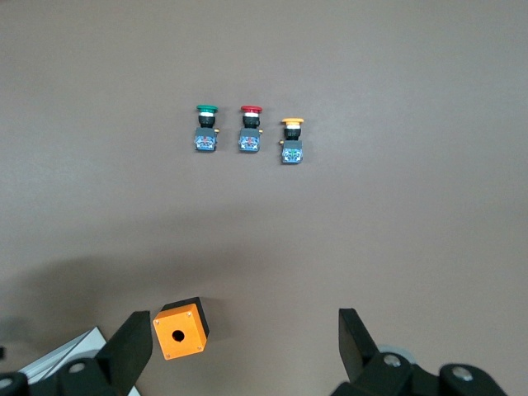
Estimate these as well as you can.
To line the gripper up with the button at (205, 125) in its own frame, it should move 9 cm left and 14 cm up.
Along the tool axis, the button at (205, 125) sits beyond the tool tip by 41 cm.
